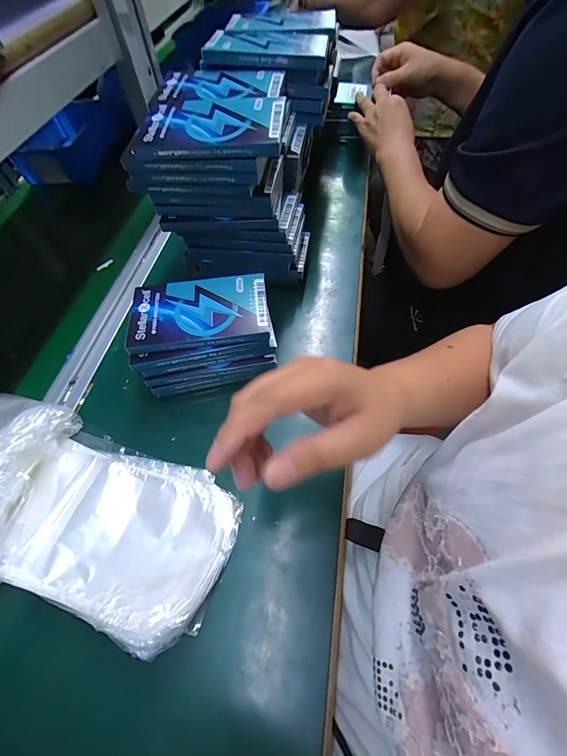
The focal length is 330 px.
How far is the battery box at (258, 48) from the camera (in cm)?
36.6
